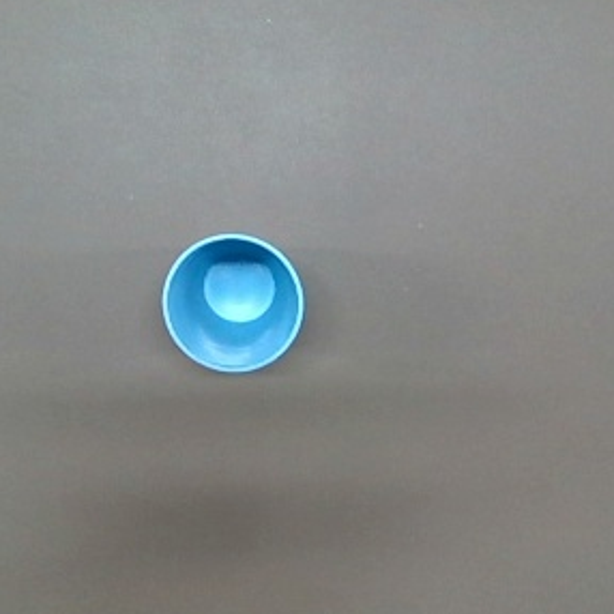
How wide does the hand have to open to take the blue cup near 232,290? roughly 3.3 inches
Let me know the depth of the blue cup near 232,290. 22.0 inches or so.
